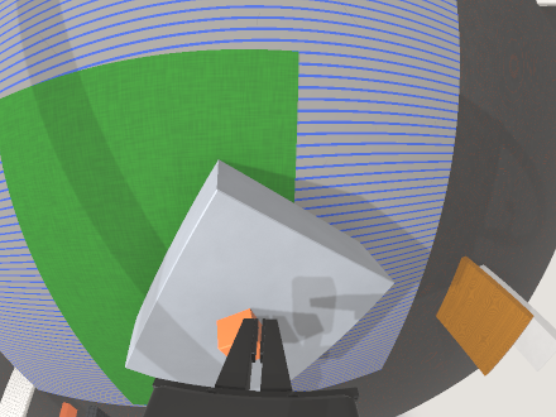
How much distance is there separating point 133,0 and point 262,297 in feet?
0.821

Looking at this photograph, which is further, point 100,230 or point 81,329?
point 81,329

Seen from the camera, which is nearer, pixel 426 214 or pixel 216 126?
pixel 216 126

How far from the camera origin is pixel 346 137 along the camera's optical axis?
214 millimetres

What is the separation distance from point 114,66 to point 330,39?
0.571ft

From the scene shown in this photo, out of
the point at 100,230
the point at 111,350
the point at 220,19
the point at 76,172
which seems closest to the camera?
the point at 220,19

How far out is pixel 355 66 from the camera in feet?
0.619

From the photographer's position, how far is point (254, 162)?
0.679 feet

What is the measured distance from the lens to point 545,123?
3.737 ft

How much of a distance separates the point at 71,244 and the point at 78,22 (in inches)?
8.14

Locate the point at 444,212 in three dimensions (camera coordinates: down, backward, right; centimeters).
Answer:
(2.4, -118.2, 89.4)

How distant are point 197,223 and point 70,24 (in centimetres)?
20.3

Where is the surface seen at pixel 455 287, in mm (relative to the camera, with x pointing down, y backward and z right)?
(555, -1446, 1249)

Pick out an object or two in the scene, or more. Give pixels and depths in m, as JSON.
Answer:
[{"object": "box", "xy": [254, 277], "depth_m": 0.166}]

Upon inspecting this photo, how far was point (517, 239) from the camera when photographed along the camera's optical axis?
5.212 feet

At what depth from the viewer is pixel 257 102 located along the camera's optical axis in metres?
0.187

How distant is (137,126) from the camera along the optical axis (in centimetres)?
17.4

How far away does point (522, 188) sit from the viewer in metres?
1.326
